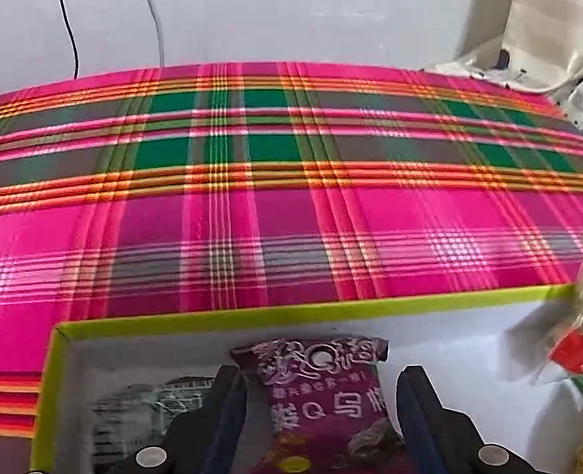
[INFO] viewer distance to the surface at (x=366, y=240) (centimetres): 22.5
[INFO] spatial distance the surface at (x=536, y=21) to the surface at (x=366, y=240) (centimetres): 42.8
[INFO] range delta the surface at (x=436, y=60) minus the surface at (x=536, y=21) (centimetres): 19.3
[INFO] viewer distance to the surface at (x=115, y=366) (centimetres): 14.9
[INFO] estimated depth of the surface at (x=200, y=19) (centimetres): 51.3
